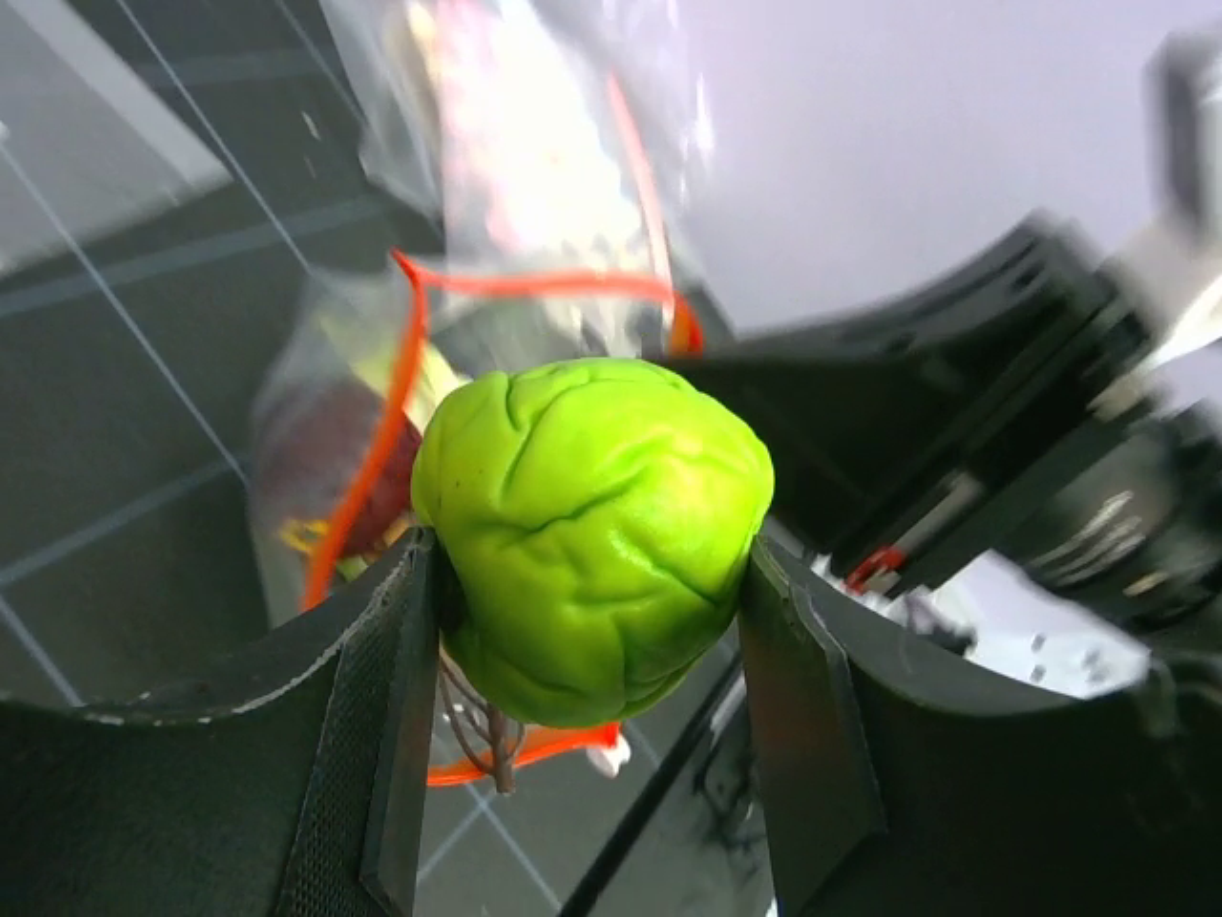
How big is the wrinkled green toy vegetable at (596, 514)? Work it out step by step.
True size ≈ 6.3 cm
Edges: (574, 362), (627, 716)
Size in pixels = √((627 - 574)² + (716 - 362)²) = 358 px
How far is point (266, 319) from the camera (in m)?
0.409
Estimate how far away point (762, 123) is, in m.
0.653
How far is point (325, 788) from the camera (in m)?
0.075
